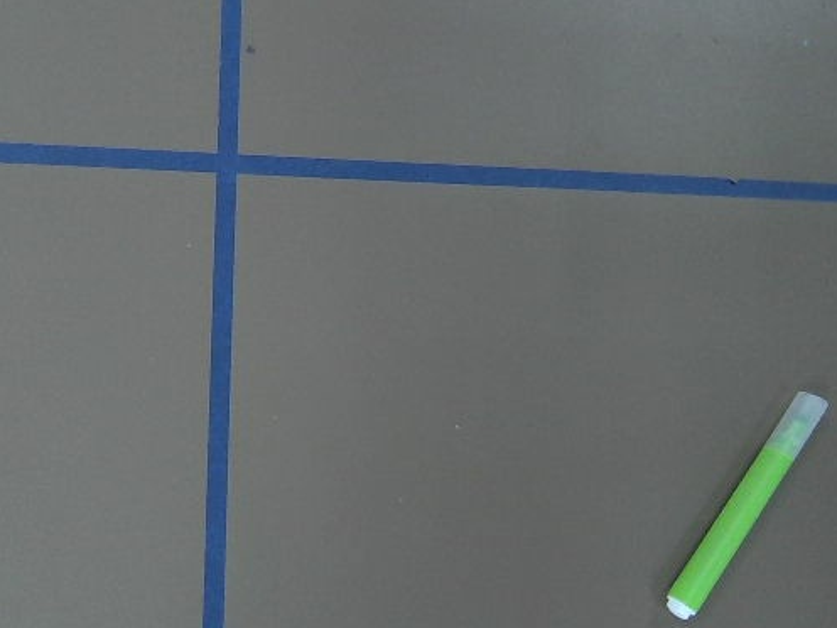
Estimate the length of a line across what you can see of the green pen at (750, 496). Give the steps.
Actual span: about 13.3 cm
Opposite edges: (675, 613), (816, 397)
Span in pixels = sqrt((816 - 675)^2 + (613 - 397)^2) = 258 px
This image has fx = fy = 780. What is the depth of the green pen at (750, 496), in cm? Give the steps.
Depth = focal length * actual span / span in pixels = 780 * 13.3 / 258 = 40.2 cm
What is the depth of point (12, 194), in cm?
38.1
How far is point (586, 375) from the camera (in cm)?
40.4
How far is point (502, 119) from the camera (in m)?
0.406
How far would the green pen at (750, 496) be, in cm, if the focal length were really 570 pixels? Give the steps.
Depth = focal length * actual span / span in pixels = 570 * 13.3 / 258 = 29.4 cm
